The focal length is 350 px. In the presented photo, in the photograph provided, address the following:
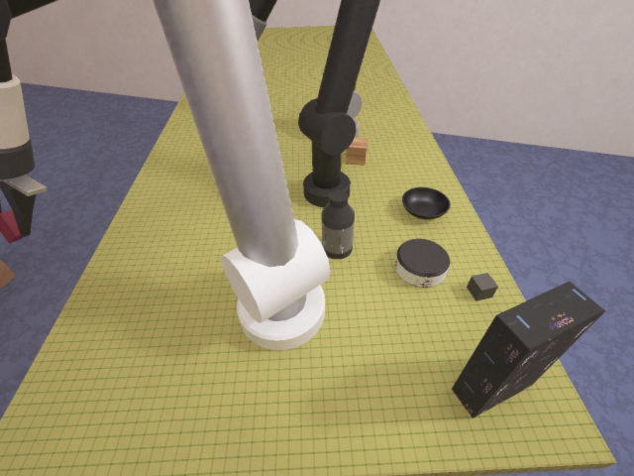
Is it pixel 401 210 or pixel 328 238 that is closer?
pixel 328 238

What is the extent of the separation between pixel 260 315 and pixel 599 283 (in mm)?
1940

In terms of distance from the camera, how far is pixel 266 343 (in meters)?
0.482

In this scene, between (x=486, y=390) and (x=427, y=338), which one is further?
(x=427, y=338)

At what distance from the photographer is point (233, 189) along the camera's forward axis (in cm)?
35.7

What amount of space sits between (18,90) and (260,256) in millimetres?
317

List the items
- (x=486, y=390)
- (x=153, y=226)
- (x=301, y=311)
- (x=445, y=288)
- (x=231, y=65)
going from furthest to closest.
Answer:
(x=153, y=226)
(x=445, y=288)
(x=301, y=311)
(x=486, y=390)
(x=231, y=65)

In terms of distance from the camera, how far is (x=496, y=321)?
13.10 inches

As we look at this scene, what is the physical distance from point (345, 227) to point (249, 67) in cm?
31.0

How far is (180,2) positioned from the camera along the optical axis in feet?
0.861

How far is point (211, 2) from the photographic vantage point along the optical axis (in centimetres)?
26.5

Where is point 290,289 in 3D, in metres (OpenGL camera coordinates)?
(-0.032, -0.063, -0.430)

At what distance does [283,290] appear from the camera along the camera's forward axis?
0.423m

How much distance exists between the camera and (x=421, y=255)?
0.571 metres

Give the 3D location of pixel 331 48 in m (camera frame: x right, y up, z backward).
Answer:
(0.023, 0.302, -0.556)

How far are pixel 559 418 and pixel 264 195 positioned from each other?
1.446 ft

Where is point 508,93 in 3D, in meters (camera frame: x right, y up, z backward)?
(1.341, 1.008, -2.446)

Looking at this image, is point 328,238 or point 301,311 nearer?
point 301,311

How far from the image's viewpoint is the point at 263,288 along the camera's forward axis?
1.340 ft

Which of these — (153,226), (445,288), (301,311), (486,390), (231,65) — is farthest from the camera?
(153,226)

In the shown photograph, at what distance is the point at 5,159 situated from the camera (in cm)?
39.4

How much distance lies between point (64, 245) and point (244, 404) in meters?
2.037

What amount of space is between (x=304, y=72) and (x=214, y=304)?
3.268 feet
